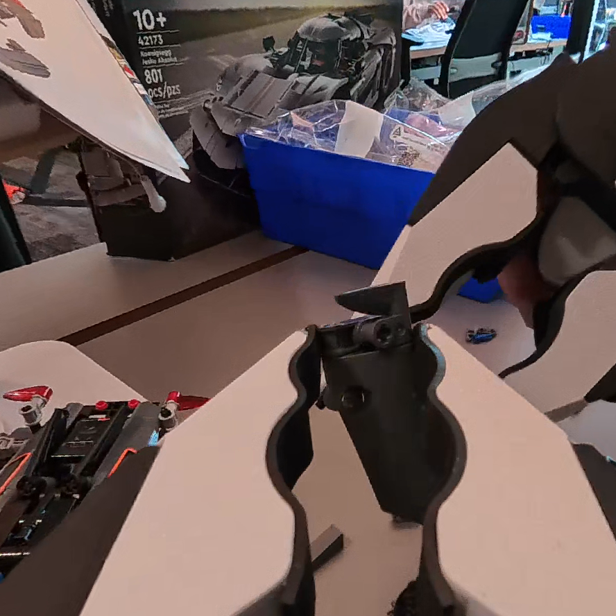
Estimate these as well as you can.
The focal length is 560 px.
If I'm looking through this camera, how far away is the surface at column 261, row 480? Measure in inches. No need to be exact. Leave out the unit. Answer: 3
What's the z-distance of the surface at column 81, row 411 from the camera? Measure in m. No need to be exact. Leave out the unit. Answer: 0.29
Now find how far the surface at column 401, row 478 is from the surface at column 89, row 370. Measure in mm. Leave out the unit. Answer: 305
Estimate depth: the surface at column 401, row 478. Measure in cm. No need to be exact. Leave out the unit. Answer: 15
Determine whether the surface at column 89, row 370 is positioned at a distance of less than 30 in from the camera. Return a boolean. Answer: True
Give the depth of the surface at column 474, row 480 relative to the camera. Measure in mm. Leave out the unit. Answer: 81
